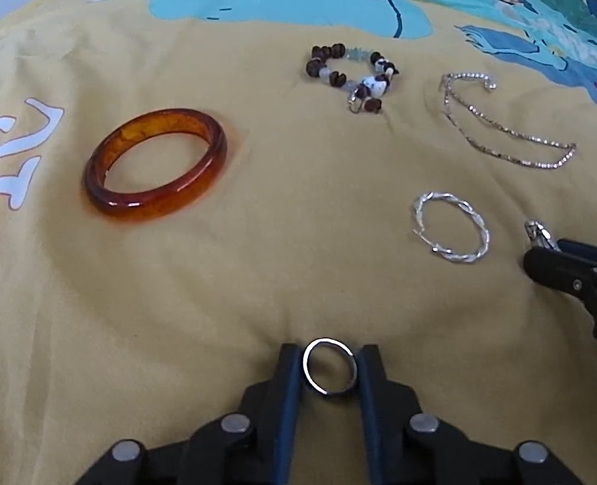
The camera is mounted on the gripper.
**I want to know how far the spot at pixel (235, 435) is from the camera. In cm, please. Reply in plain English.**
7.2 cm, roughly.

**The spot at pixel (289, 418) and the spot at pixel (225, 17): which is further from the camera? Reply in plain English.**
It would be the spot at pixel (225, 17).

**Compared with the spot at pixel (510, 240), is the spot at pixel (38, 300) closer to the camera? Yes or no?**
yes

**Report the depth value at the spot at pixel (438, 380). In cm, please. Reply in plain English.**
It's roughly 10.7 cm from the lens.

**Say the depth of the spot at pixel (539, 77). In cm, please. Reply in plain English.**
Around 27.3 cm.

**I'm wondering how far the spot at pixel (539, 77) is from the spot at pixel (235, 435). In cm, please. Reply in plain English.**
Around 38.3 cm, point to point.

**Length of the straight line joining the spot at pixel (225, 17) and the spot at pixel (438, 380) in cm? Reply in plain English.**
Roughly 33.1 cm.

